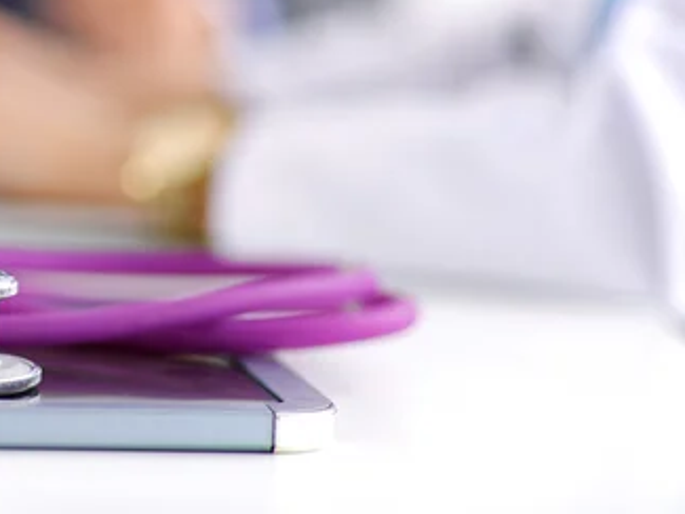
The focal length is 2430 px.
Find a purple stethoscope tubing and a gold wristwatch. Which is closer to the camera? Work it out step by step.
Purple stethoscope tubing: pixel (148, 323), depth ≈ 66.7 cm
Gold wristwatch: pixel (178, 165), depth ≈ 99.1 cm
Comparison: 66.7 < 99.1
Closer: purple stethoscope tubing
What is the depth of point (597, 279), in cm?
84.3
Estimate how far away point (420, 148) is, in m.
0.890
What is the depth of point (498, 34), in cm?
108.2
